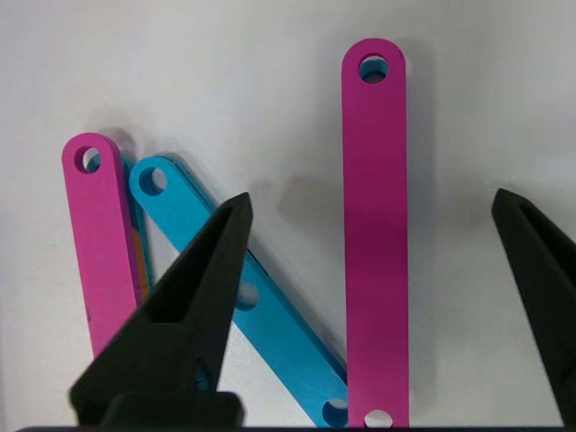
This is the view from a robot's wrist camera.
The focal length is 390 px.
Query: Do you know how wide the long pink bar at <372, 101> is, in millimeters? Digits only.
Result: 19
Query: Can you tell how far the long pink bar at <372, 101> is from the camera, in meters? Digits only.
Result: 0.118
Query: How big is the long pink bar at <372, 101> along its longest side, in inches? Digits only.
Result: 4.5
